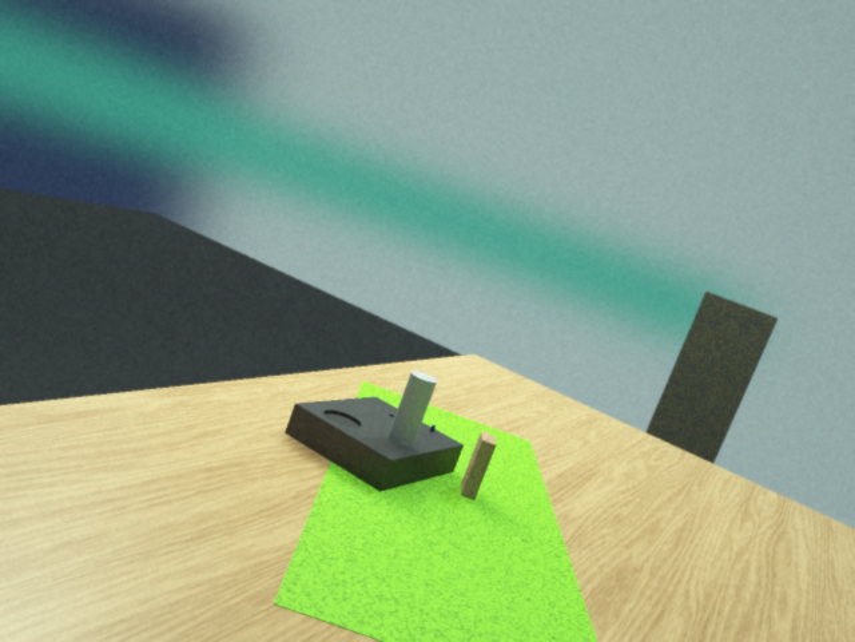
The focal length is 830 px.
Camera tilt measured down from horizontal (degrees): 9
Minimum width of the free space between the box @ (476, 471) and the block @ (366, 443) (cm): 2
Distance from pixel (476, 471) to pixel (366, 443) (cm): 11
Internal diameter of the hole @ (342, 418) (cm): 3
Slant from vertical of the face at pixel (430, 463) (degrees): 0
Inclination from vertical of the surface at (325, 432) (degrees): 0
